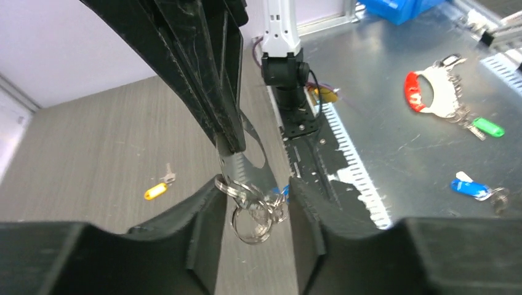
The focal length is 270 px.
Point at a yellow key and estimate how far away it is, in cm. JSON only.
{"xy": [158, 190], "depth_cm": 54.6}
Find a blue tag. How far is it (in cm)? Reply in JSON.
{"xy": [475, 190], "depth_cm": 41.6}
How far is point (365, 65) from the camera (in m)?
0.642
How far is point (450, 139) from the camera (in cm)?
48.2
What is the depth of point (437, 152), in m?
0.472
